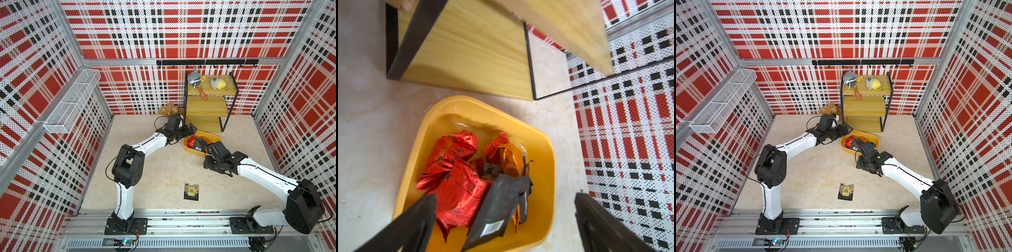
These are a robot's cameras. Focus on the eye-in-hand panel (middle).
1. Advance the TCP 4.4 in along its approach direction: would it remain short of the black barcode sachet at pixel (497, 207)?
nope
